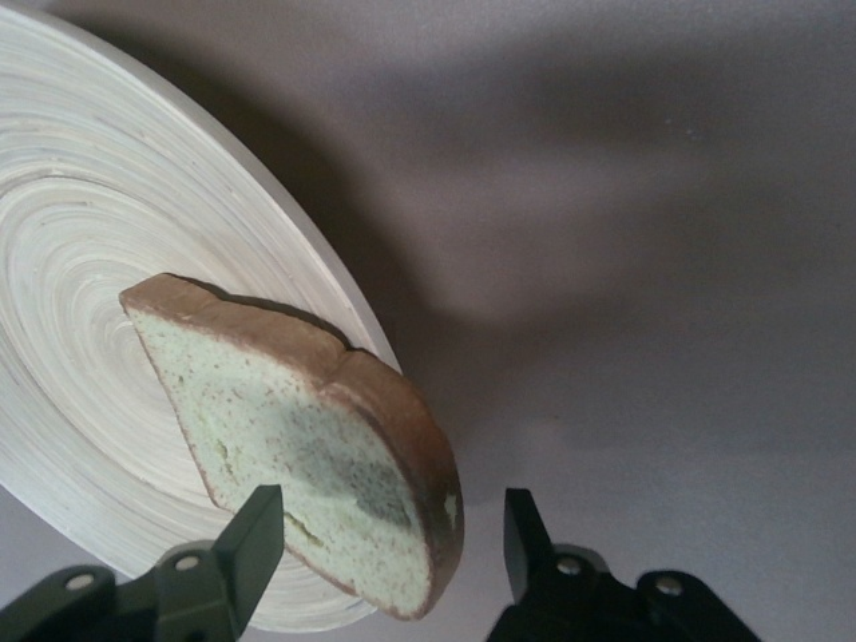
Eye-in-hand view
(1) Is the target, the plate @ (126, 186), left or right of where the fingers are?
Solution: The answer is left.
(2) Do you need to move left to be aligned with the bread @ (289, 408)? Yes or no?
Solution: Yes
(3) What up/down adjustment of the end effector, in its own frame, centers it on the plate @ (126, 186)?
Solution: Shift 10.7cm up.
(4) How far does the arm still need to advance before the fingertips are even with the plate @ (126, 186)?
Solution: Close to 4.3cm.
